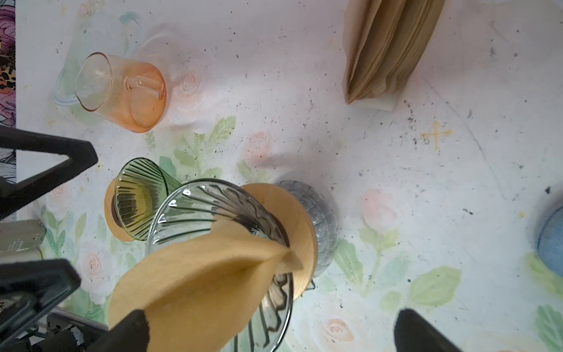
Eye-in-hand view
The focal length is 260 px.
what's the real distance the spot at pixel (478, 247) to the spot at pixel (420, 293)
69 millimeters

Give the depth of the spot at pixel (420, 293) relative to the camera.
266 millimeters

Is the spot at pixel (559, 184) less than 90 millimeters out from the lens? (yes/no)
no

